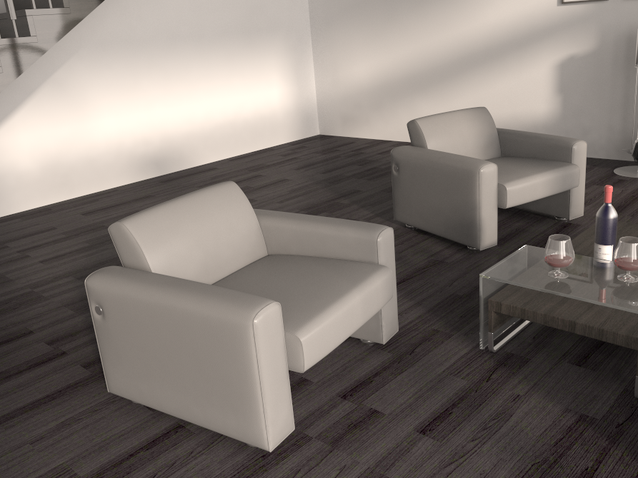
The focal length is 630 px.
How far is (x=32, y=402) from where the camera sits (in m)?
2.60

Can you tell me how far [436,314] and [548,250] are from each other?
74 cm

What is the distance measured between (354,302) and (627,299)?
0.97 metres

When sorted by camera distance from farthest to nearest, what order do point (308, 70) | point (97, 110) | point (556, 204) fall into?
point (308, 70), point (97, 110), point (556, 204)

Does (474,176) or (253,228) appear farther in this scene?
(474,176)

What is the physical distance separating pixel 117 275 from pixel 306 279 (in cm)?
70

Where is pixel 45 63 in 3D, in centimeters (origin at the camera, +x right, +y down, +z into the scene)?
(-233, -150, 544)

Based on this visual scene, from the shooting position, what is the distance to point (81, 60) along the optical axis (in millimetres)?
5662

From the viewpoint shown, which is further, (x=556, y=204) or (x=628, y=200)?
(x=628, y=200)

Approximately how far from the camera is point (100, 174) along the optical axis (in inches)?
235

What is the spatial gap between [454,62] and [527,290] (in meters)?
4.29

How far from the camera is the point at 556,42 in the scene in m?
5.58

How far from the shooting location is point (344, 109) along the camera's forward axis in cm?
758

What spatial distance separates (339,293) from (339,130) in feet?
18.5

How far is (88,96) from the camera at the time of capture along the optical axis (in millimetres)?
5762

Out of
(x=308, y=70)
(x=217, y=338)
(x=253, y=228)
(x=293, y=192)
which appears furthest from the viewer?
(x=308, y=70)

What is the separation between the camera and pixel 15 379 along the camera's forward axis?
2784 millimetres

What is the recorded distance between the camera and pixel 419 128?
408 centimetres

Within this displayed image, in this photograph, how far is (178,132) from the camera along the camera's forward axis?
651cm

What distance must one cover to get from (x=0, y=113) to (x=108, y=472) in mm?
4088

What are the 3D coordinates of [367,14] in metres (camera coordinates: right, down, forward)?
(0.54, -2.48, 6.93)

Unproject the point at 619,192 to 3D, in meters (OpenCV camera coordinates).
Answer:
(2.21, -0.34, 4.59)

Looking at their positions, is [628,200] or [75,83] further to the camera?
[75,83]
